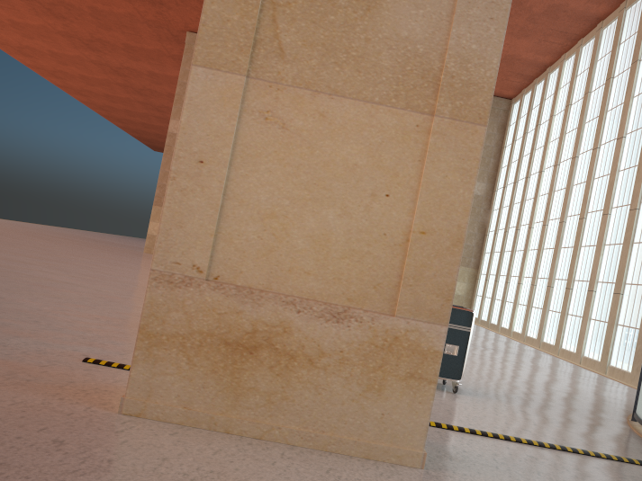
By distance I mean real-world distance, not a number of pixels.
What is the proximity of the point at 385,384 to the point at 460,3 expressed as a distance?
3928 millimetres

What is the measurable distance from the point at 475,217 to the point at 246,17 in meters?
55.4

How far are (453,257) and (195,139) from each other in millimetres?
2825

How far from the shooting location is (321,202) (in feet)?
26.3

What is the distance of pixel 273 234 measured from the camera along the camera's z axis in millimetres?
8025

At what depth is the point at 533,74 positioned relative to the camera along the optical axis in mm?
54024

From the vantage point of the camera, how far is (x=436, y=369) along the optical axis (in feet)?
26.1

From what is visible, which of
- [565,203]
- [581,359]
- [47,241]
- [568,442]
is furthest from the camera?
[47,241]

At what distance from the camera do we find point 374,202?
8028 mm

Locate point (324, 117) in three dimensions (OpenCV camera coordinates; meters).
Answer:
(0.04, -1.24, 8.05)

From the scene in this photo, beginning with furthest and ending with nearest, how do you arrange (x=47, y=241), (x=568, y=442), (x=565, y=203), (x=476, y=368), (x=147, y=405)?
(x=47, y=241), (x=565, y=203), (x=476, y=368), (x=568, y=442), (x=147, y=405)

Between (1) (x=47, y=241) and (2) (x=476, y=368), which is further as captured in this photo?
(1) (x=47, y=241)

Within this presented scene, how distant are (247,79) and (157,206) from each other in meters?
55.3

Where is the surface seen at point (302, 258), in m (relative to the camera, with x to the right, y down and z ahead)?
(-0.19, 0.18, 8.01)

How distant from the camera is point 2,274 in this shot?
20622mm

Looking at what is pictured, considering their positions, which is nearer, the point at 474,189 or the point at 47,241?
the point at 474,189

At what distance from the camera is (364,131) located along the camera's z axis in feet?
26.4

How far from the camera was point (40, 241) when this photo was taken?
45.6 metres

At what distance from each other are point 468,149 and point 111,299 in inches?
526

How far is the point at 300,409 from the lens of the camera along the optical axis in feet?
26.0

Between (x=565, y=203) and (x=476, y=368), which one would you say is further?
(x=565, y=203)

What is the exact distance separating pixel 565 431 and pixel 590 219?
27.3 meters

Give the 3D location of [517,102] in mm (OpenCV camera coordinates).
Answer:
(14996, -10598, 60363)
